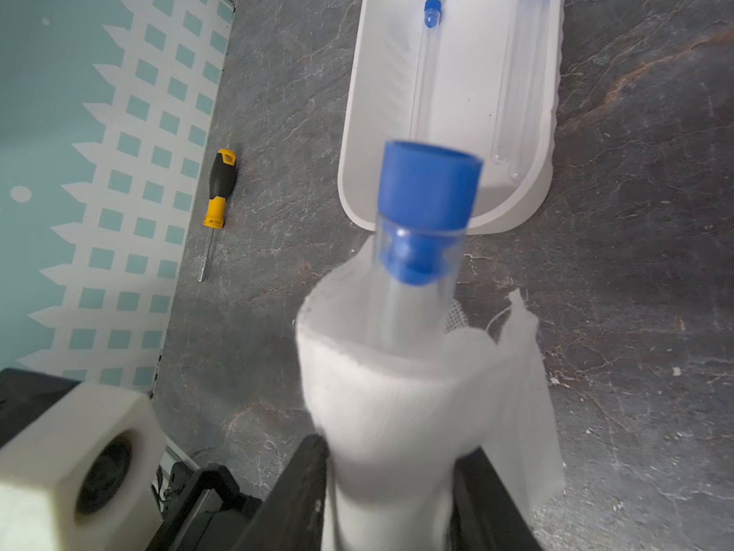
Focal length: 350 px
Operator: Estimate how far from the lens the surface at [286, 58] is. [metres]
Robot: 0.497 metres
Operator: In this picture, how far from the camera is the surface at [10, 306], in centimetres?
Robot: 51.9 centimetres
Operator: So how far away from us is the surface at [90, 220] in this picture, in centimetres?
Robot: 57.4 centimetres
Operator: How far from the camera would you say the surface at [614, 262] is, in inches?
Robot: 8.7 inches
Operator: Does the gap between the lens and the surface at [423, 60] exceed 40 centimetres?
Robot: nope
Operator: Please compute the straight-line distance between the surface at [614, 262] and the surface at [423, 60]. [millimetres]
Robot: 241 millimetres
